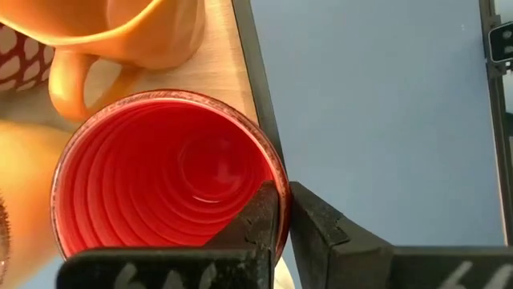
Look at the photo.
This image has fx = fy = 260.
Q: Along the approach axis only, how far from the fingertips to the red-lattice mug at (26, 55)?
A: about 5.7 cm
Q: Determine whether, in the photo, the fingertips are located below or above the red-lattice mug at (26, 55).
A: below
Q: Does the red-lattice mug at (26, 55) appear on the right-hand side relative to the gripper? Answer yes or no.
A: no
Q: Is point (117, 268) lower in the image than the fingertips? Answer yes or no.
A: yes
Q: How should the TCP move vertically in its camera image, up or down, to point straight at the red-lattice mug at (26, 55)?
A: up
